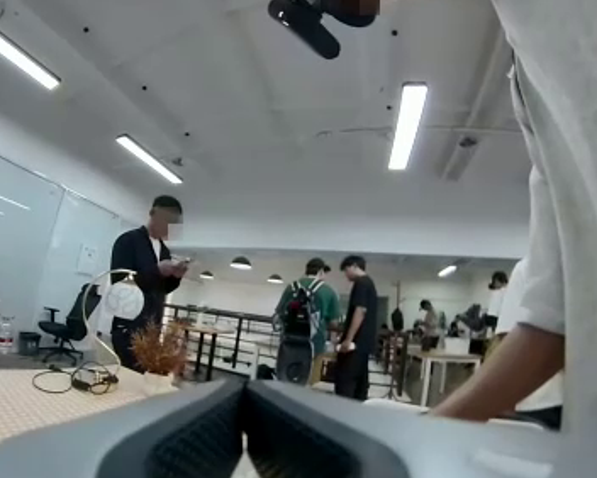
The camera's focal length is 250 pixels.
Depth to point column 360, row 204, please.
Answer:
Approximately 4.16 m.
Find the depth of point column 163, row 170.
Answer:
Maybe 3.12 m.
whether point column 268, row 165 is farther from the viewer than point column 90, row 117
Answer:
yes
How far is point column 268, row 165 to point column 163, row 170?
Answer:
That's roughly 1.96 m.
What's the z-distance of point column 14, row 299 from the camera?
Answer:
Close to 1.86 m.
